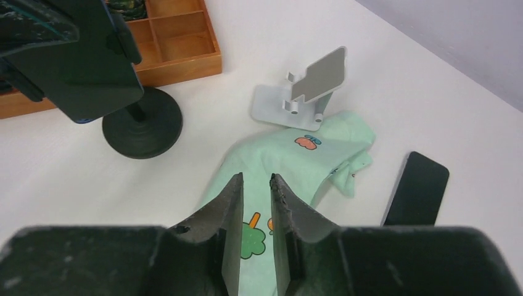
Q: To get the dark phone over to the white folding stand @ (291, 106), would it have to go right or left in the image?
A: left
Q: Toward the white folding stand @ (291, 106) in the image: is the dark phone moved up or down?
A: up
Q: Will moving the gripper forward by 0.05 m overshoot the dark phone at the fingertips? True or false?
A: false
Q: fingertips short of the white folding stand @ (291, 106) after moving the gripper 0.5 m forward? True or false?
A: false
